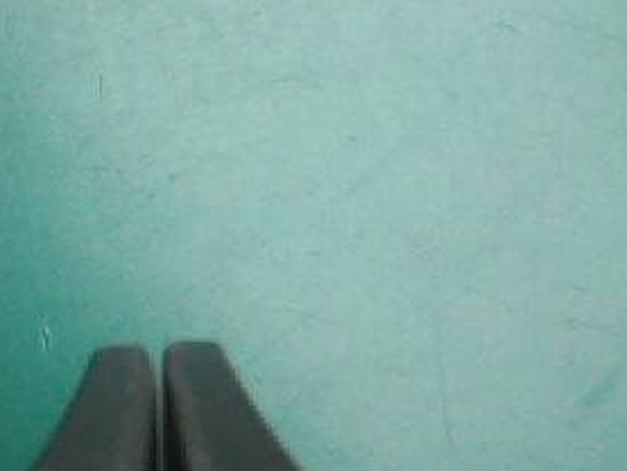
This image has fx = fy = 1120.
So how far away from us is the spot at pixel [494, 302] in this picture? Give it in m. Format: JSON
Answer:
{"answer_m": 0.301}
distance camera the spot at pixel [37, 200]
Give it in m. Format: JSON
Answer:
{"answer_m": 0.291}
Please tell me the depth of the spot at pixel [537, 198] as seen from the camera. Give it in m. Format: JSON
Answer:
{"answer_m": 0.305}
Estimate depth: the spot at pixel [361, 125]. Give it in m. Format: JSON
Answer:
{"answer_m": 0.301}
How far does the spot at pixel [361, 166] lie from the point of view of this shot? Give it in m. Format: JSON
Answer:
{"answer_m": 0.300}
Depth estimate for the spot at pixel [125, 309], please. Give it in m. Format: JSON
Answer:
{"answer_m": 0.291}
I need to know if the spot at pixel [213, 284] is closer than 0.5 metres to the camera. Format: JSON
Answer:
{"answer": true}
